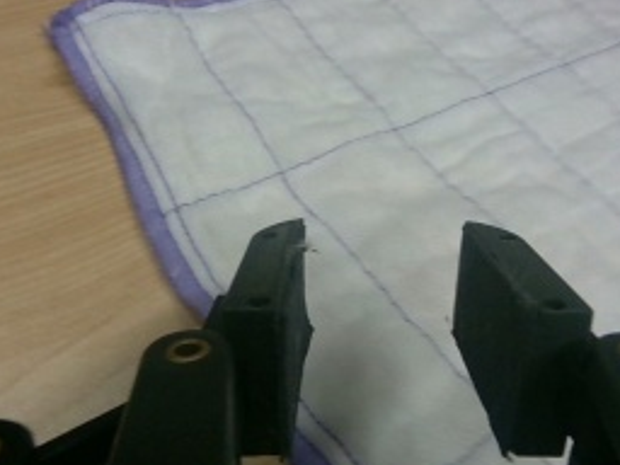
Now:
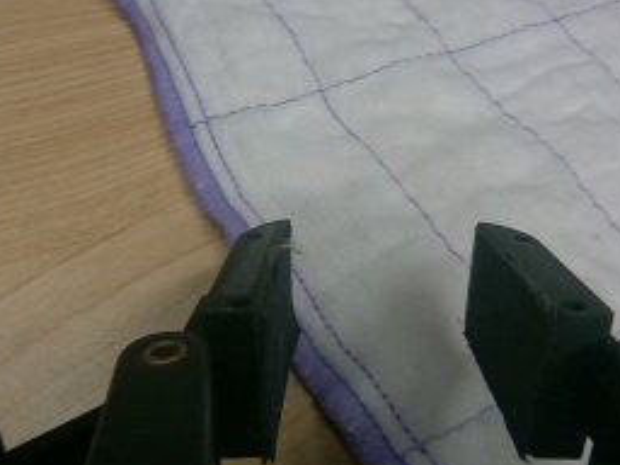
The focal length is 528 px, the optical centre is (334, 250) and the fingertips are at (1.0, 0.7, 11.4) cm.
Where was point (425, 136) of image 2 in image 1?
[377, 212]
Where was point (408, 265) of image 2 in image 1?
[369, 337]
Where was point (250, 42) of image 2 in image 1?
[213, 130]
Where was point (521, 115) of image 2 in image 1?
[463, 185]
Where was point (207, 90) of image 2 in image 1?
[175, 180]
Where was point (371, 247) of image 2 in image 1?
[335, 323]
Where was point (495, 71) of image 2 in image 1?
[437, 145]
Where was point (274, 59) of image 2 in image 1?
[236, 145]
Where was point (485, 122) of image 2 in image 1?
[431, 194]
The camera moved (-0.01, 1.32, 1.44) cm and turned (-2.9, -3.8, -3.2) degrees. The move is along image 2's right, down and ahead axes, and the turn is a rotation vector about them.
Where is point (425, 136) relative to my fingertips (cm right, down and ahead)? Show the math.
Same point in image 1: (377, 212)
Lens distortion: small
Corrected for the turn = (377, 212) rotated by (2.9, 3.8, 3.2) degrees = (416, 188)
Shift in y = 188 − 136 = 52 px
Pixels from centre = 188 − 250 = -62 px
Depth = (focal length × move down − pixels from centre × move ahead) / shift = (528 × 1.32 − (-62) × 1.44) / 52 = (696.96 − (-89.28)) / 52 = 786.24 / 52 = 15.1 cm
Right of the camera = (x − centre x) × depth / focal length = (425 − 334) × 15.1 / 528 = 2.6 cm
Down from the camera = (y − centre y) × depth / focal length = (136 − 250) × 15.1 / 528 = -3.3 cm
From the fingertips = (right, down, depth) − fingertips = (2.6, -3.3, 15.1) − (1.0, 0.7, 11.4) = (1.6, -4.0, 3.7) cm
If I closed now, would that point be between the fingertips? no
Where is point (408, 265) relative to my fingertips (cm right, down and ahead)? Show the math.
Same point in image 1: (369, 337)
Lens distortion: small
Corrected for the turn = (369, 337) rotated by (2.9, 3.8, 3.2) degrees = (400, 313)
Shift in y = 313 − 265 = 48 px
Pixels from centre = 313 − 250 = 63 px
Depth = (focal length × move down − pixels from centre × move ahead) / shift = (528 × 1.32 − 63 × 1.44) / 48 = (696.96 − 90.72) / 48 = 606.24 / 48 = 12.6 cm
Right of the camera = (x − centre x) × depth / focal length = (408 − 334) × 12.6 / 528 = 1.8 cm
Down from the camera = (y − centre y) × depth / focal length = (265 − 250) × 12.6 / 528 = 0.4 cm
From the fingertips = (right, down, depth) − fingertips = (1.8, 0.4, 12.6) − (1.0, 0.7, 11.4) = (0.8, -0.3, 1.2) cm
If I closed now, would that point be between the fingertips? maybe
